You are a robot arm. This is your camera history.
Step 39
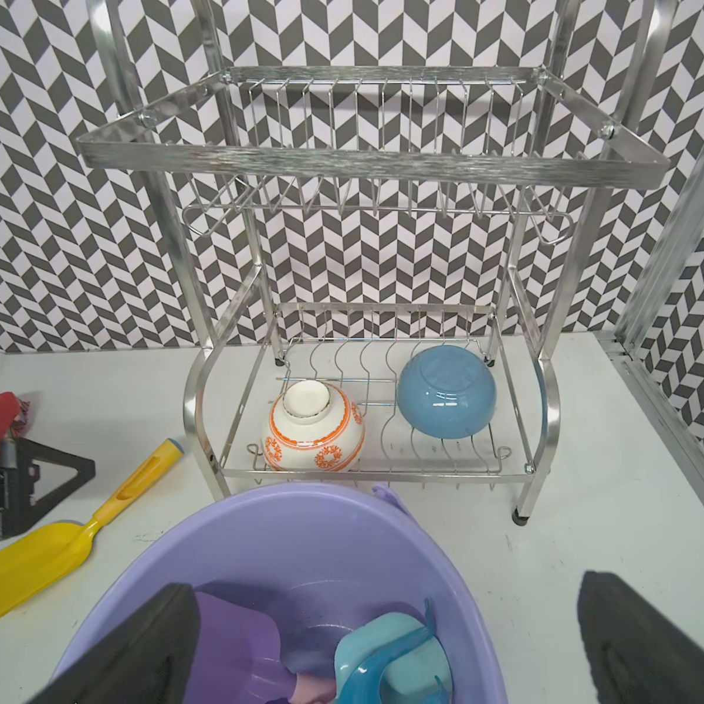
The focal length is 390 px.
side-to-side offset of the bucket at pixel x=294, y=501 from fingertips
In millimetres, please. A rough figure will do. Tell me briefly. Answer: Maybe 47 mm left.
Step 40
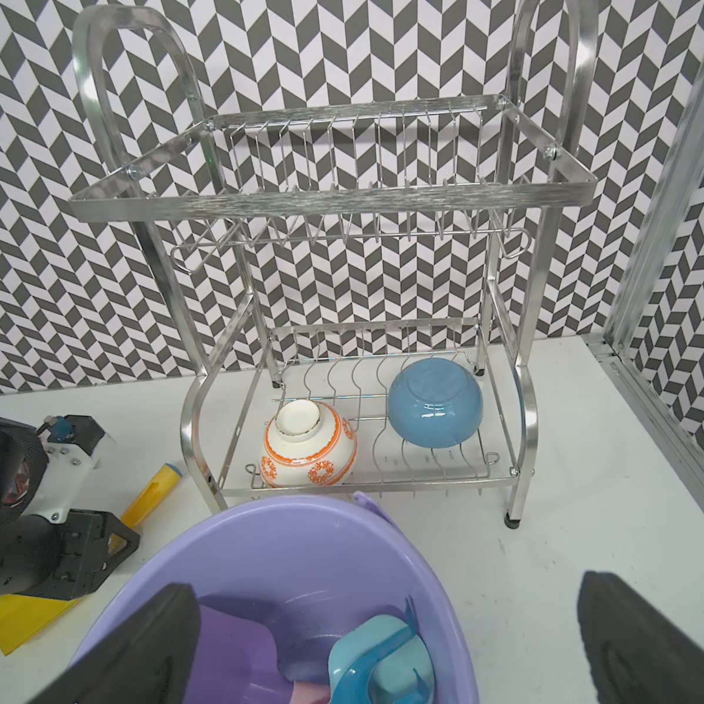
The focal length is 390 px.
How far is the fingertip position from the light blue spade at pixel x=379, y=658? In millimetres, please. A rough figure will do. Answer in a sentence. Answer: Distance is 202 mm.
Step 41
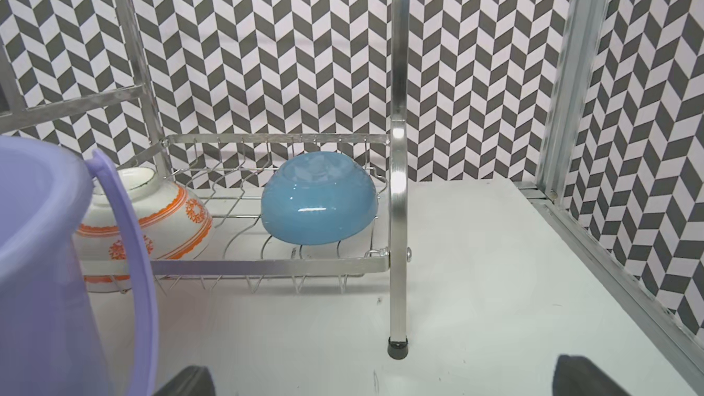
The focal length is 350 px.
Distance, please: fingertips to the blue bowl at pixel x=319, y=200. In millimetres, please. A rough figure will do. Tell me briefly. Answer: Something like 211 mm.
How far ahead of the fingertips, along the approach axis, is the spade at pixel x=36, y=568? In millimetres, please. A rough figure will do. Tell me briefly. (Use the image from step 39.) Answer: 193 mm in the pointing direction.
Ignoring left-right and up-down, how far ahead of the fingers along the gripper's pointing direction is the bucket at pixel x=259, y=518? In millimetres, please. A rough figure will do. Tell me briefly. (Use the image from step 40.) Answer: Approx. 133 mm.
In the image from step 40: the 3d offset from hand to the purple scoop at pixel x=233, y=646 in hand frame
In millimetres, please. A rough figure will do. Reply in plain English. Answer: To get to the purple scoop at pixel x=233, y=646: 93 mm left, 191 mm down and 98 mm forward.
